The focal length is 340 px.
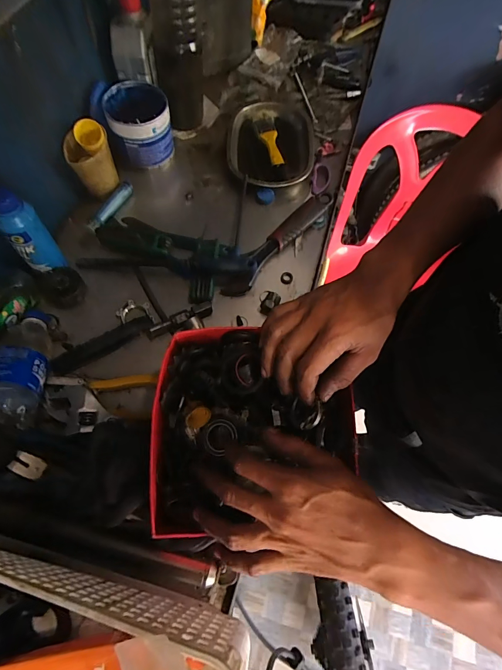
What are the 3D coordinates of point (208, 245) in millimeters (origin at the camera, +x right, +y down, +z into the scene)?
(-68, -143, 550)

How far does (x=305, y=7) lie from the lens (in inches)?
29.53

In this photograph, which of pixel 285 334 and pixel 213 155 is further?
pixel 213 155

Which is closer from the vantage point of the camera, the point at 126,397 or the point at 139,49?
the point at 126,397

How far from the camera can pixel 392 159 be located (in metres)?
1.197

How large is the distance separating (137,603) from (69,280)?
418 millimetres

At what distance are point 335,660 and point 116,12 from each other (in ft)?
3.355

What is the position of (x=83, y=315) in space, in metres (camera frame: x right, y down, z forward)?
(-0.252, -0.029, 0.517)

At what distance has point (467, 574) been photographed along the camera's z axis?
251 millimetres

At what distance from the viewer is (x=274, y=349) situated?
34.0 cm

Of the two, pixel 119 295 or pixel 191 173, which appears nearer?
pixel 119 295

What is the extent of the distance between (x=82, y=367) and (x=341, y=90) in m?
0.734

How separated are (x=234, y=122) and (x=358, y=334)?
568 millimetres

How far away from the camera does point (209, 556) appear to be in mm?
364

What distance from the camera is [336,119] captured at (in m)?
0.691

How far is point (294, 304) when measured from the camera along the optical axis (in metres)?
0.352

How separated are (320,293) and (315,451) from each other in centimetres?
15.0

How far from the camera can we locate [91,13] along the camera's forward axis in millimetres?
481

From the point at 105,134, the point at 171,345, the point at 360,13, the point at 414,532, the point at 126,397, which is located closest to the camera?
the point at 414,532

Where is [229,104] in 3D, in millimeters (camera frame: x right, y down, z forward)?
(-44, -458, 682)

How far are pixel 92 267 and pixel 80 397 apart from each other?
0.696ft

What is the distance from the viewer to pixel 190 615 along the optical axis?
23.8cm

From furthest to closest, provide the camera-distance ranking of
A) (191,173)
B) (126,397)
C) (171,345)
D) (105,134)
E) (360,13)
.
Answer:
1. (360,13)
2. (191,173)
3. (105,134)
4. (126,397)
5. (171,345)
